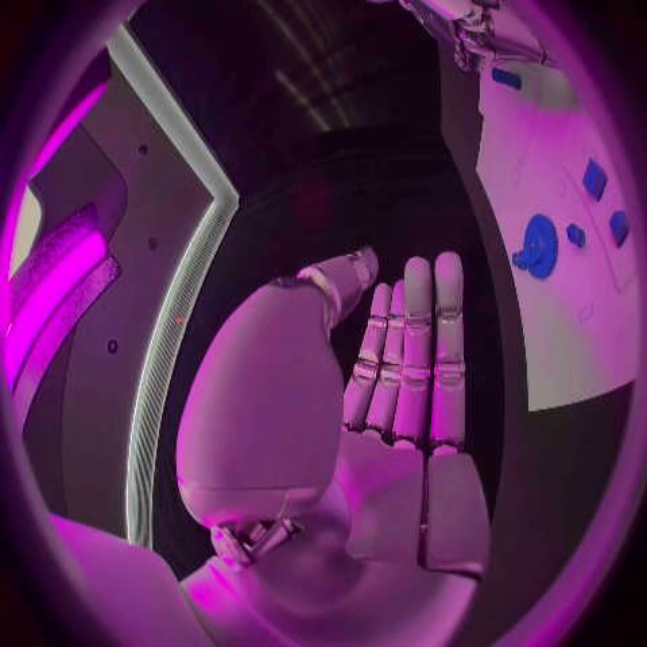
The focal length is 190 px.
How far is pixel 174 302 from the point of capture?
1225 mm

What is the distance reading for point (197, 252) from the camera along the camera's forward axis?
1.387 metres

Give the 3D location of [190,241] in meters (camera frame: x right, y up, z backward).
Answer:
(-1.294, 0.617, -1.393)

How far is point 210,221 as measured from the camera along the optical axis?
1.485 metres

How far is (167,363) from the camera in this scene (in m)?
1.126

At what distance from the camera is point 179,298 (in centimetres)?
125.5

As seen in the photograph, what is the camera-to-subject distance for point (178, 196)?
1.162m

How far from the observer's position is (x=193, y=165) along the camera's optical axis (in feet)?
3.926

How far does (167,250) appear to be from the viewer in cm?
119.0

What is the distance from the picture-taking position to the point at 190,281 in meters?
1.325
